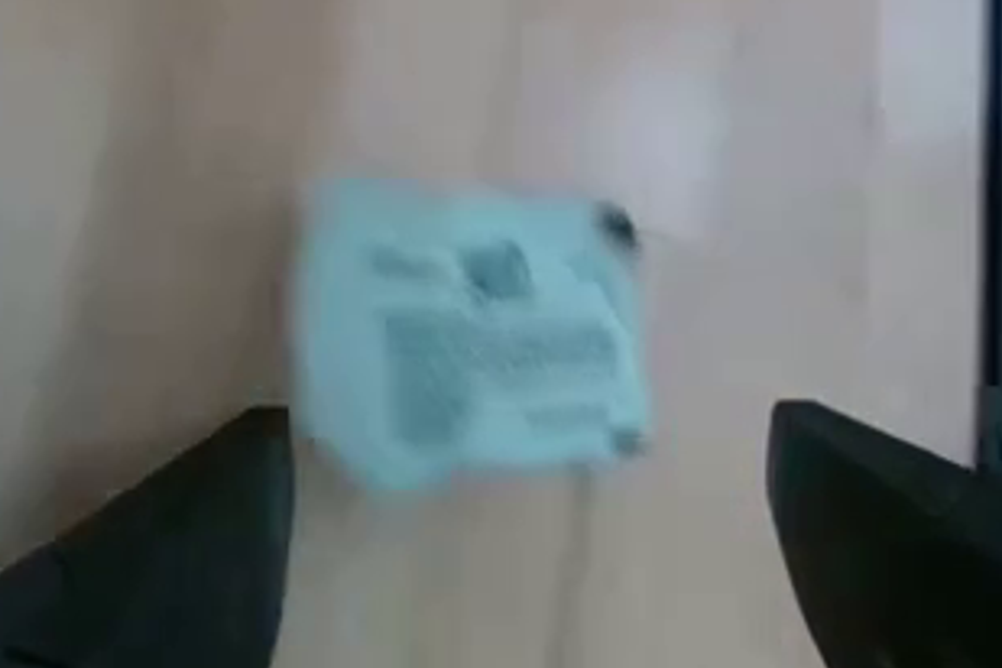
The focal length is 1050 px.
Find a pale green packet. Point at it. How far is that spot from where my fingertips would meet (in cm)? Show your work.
Where the fingertips would meet: at (524, 437), depth: about 11.0 cm
Pale green packet: at (465, 312), depth: about 11.4 cm
Ahead = object depth - fingertip depth = 11.4 - 11.0 = 0.4 cm
Right of the fingertips: about -0.6 cm
Down from the fingertips: about -1.3 cm
Distance = sqrt(ahead^2 + right^2 + down^2) = sqrt(0.4^2 + (-0.6)^2 + (-1.3)^2) = 1.5 cm
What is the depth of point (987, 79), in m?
0.210
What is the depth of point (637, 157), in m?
0.141
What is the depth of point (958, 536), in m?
0.074
